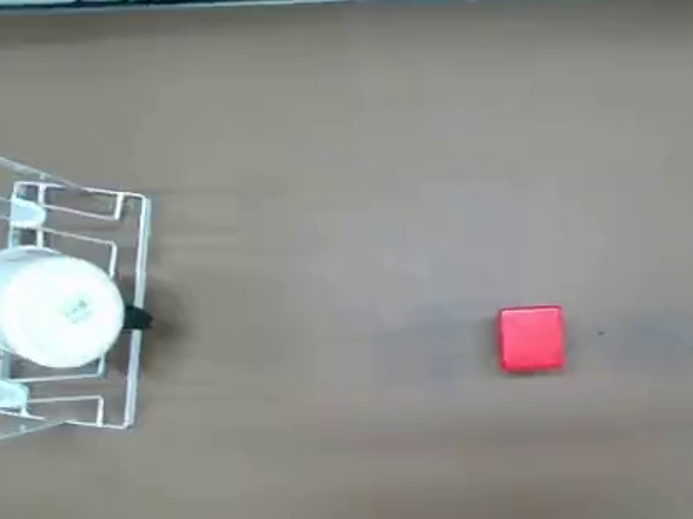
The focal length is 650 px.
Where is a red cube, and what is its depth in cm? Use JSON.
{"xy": [533, 327], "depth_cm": 51.5}
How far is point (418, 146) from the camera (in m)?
0.611
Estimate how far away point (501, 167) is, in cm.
60.9
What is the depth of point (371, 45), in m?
0.609
